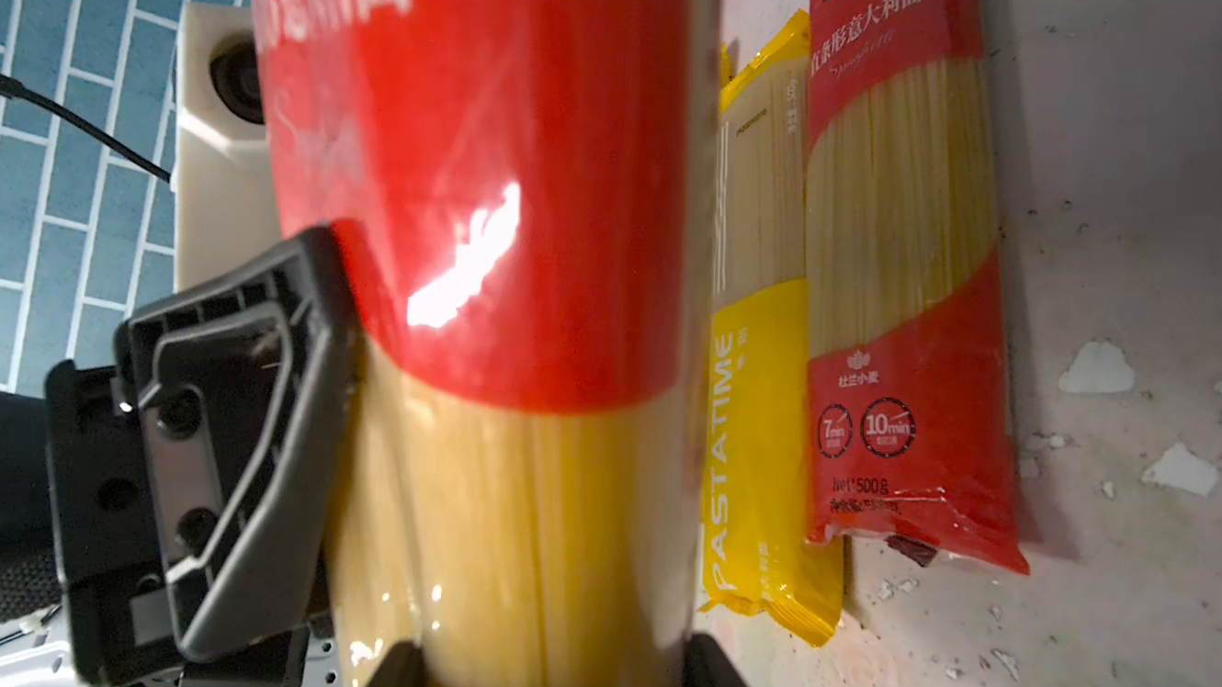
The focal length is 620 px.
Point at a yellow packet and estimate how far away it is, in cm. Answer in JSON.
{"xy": [764, 570], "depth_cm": 28.9}
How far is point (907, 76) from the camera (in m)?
0.271
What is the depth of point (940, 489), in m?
0.219
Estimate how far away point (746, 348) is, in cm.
33.8
